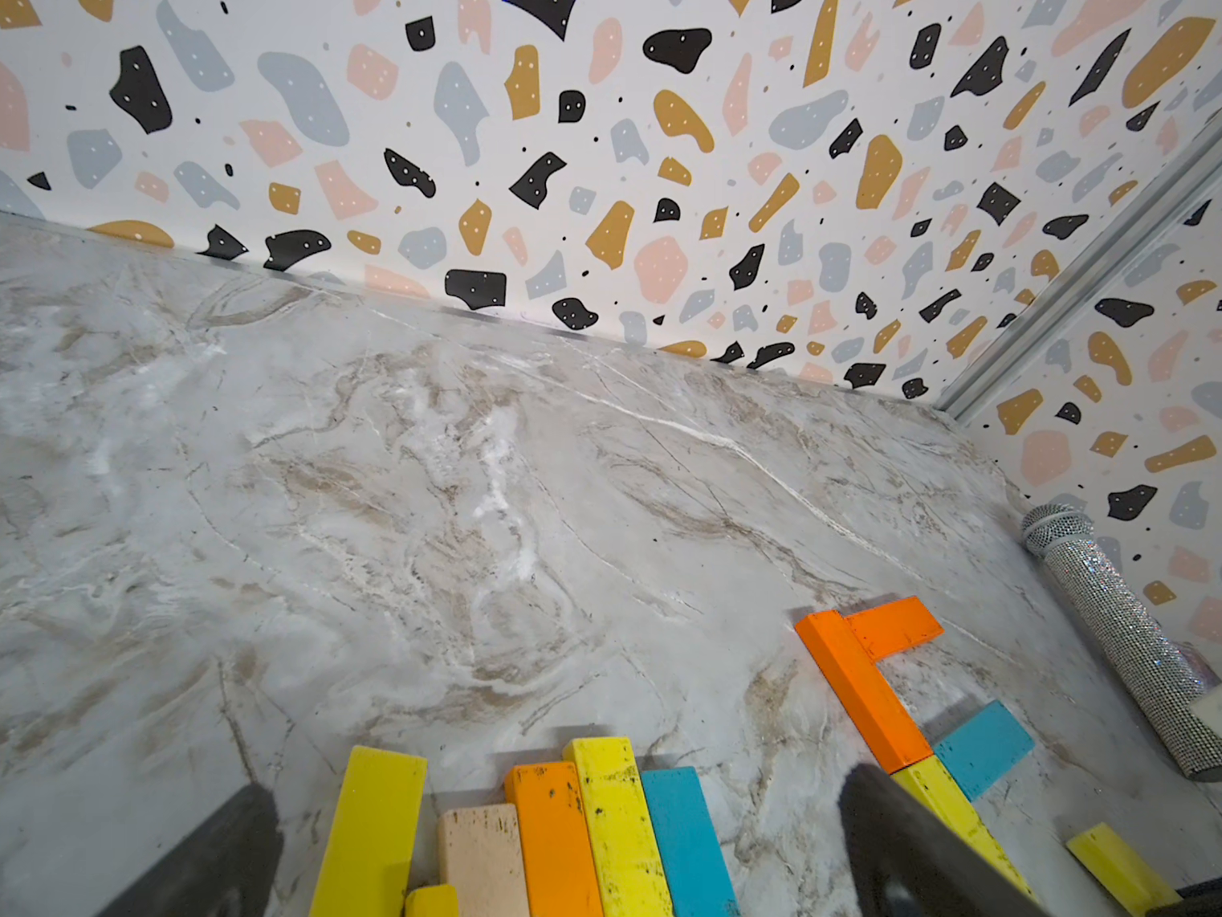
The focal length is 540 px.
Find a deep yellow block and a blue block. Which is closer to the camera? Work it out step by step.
Deep yellow block: pixel (364, 874), depth ≈ 18.5 cm
Blue block: pixel (706, 905), depth ≈ 21.5 cm
Depths: 18.5 < 21.5
Closer: deep yellow block
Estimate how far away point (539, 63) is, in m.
0.381
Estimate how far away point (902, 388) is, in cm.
70.7
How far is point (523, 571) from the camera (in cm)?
30.8
